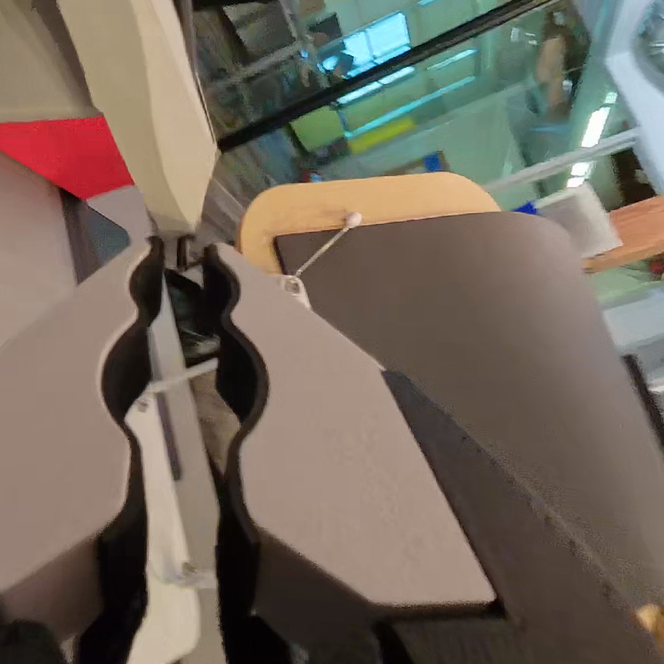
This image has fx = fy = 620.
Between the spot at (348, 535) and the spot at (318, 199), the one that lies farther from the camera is the spot at (318, 199).
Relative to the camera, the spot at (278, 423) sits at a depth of 0.086m.
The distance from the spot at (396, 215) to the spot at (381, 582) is 0.410m.
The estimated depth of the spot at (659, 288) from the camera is 3.983m.
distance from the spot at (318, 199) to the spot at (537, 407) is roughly 0.213m
